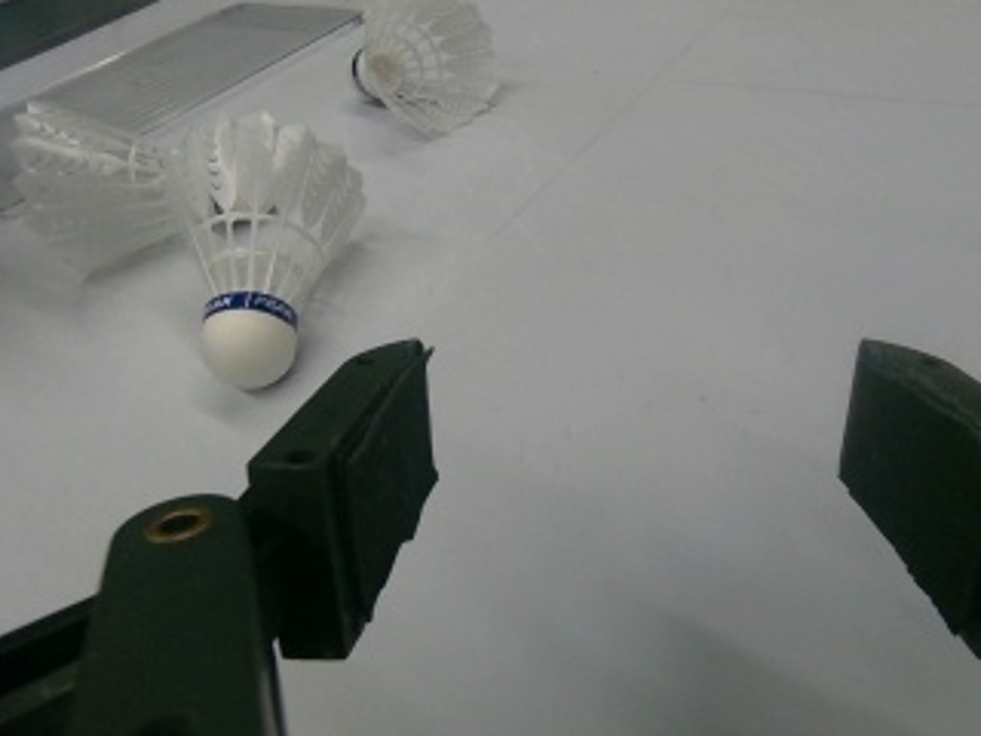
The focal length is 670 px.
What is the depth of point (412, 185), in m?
0.27
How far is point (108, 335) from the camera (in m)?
0.23
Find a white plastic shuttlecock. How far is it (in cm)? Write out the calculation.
Pixel: (96, 173)
Edge pixels: (87, 120), (106, 266)
Size in the image = √((106 - 87)² + (266 - 120)²) = 147 px
True size ≈ 5.3 cm
Depth = focal length × true size / size in the image = 670 × 5.3 / 147 = 24.2 cm
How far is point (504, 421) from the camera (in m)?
0.18
